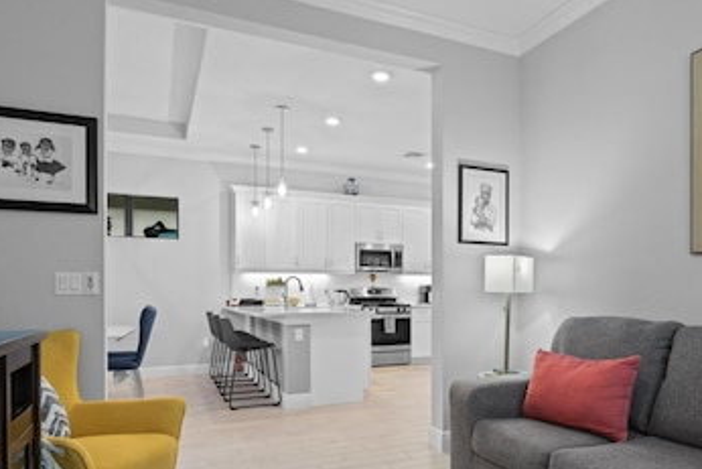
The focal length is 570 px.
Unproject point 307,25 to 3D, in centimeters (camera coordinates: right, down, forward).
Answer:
(-22, -123, 364)

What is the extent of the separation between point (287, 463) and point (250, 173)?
5.06m

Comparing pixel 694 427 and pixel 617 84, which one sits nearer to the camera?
pixel 694 427

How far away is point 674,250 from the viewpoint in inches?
107

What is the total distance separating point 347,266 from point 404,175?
173 centimetres

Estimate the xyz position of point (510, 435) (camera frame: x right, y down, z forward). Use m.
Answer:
(0.71, 0.89, 2.39)

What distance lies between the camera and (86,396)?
3050 millimetres

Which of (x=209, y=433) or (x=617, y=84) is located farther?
(x=209, y=433)

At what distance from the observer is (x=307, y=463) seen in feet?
11.8

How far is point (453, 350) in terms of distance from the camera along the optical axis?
147 inches

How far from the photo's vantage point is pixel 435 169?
12.8 feet

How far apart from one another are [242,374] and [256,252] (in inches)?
63.3

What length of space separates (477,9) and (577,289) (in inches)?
74.6

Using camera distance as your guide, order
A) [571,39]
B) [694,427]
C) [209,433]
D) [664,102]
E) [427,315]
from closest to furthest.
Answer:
[694,427]
[664,102]
[571,39]
[209,433]
[427,315]

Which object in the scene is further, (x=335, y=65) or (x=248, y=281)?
(x=248, y=281)

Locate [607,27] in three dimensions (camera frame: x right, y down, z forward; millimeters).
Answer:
(1531, -1221, 3301)

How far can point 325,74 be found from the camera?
16.5 feet

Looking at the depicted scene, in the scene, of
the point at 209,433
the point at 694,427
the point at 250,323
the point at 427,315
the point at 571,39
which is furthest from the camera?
the point at 427,315

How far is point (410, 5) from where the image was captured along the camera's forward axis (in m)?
3.73

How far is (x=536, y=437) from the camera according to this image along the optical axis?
2.30m

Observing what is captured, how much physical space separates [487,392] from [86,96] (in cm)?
248

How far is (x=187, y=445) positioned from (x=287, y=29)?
2.83 metres

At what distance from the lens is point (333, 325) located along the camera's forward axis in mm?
5464
